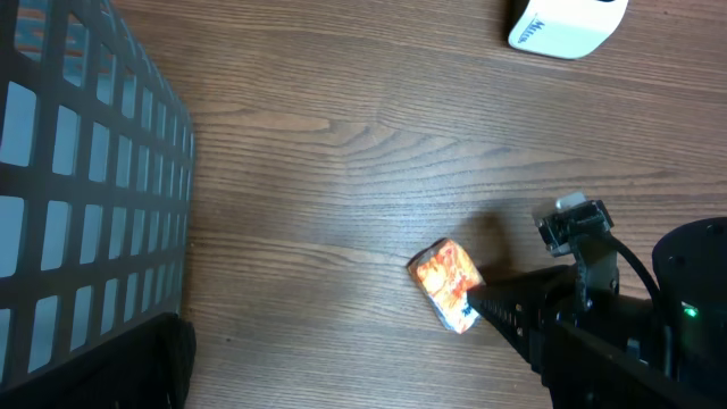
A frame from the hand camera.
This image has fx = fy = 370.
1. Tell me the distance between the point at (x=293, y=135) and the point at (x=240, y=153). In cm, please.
5.4 cm
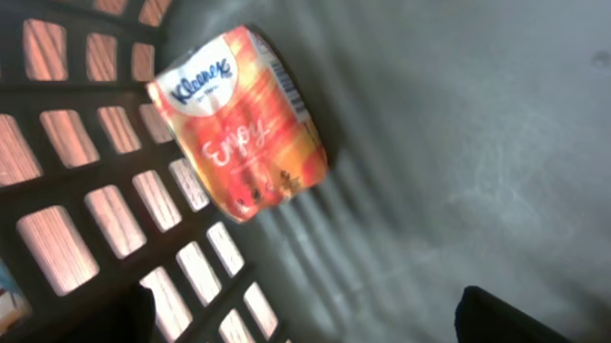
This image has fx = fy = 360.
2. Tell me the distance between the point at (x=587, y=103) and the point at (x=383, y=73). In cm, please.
8.4 cm
